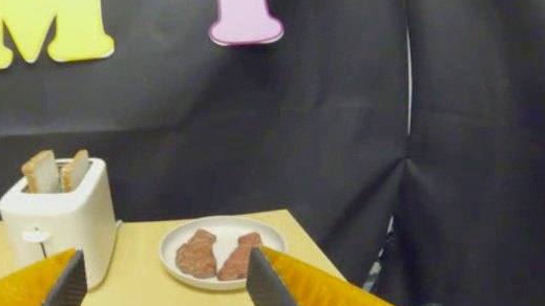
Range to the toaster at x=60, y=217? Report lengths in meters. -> 0.343 meters
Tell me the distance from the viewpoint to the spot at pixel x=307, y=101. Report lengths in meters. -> 0.769 meters
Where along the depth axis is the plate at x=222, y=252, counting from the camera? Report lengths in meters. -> 0.530 meters
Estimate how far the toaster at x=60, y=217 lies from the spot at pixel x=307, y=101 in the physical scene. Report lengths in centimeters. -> 58.7 centimeters
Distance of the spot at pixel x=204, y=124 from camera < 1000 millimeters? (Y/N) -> Y
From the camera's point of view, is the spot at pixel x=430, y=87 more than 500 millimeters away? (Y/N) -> Y
